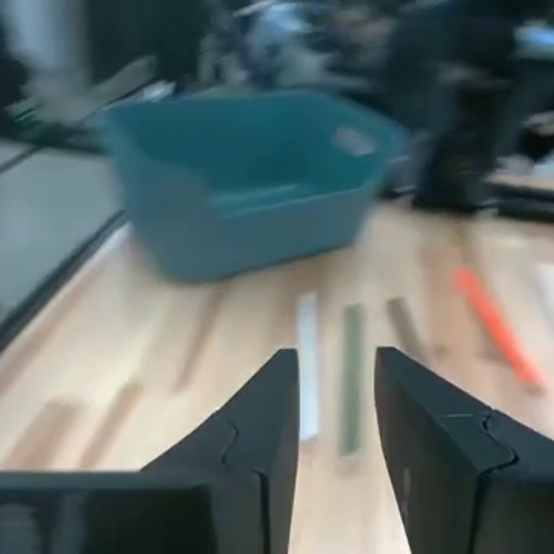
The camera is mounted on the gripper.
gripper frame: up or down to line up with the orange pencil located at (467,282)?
Down

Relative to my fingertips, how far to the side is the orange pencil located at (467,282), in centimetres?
Right by 17.0 centimetres

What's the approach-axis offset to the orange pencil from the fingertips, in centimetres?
About 38.2 centimetres

